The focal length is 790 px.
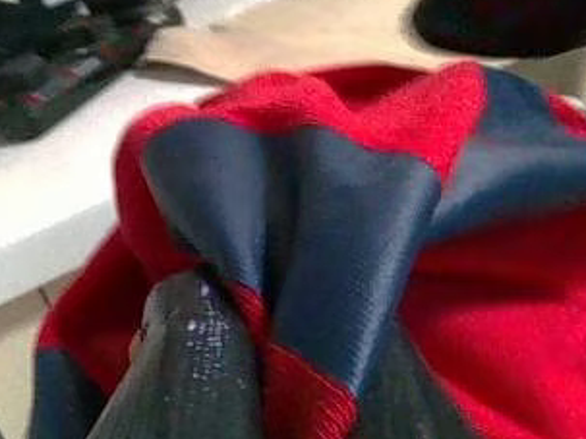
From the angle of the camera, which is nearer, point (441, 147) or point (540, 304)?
point (441, 147)

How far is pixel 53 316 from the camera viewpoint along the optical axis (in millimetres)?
134

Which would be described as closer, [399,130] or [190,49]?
[399,130]

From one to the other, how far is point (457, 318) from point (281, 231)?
0.139 ft

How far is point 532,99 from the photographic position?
13.1cm

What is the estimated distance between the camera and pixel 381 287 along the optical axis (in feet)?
0.23

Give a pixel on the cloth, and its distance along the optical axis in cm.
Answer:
[581,337], 12.4 cm

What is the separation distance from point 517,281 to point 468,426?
0.184 ft

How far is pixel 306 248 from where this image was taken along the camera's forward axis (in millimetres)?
74

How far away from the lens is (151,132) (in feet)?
0.33

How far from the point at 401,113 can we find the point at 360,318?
0.04 m

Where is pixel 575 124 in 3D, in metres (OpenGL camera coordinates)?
(0.046, 0.016, -0.136)

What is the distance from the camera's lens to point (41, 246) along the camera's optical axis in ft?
1.47

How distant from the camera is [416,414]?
6.7cm

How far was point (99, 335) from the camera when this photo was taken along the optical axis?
0.405 ft

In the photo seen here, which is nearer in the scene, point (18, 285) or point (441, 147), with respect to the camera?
point (441, 147)

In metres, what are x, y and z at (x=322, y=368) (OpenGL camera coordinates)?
(0.002, -0.013, -0.068)

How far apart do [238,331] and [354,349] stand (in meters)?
0.01
